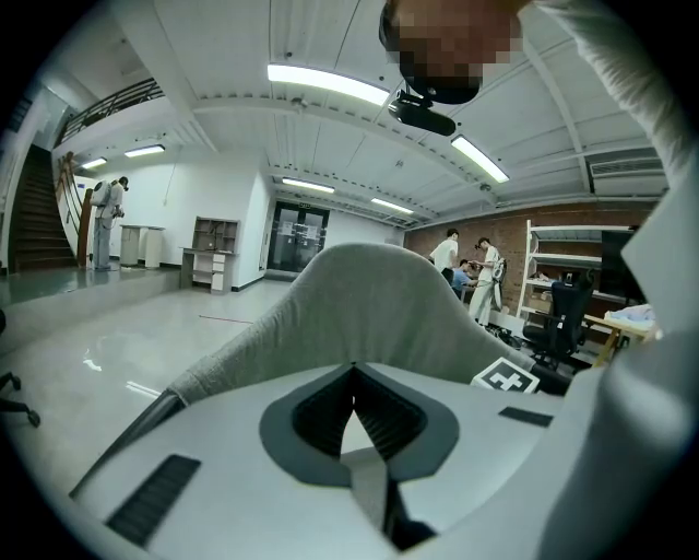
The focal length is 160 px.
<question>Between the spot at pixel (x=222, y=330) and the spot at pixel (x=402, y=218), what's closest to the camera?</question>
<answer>spot at pixel (x=222, y=330)</answer>
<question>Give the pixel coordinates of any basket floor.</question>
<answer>no basket floor in this image</answer>
